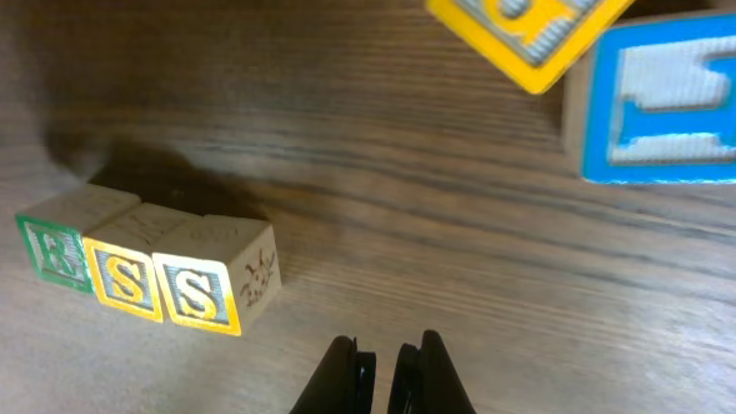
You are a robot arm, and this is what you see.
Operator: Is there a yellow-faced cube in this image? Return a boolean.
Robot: True
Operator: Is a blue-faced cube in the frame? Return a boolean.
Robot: True
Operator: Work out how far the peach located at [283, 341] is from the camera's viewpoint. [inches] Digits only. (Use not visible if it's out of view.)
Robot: not visible
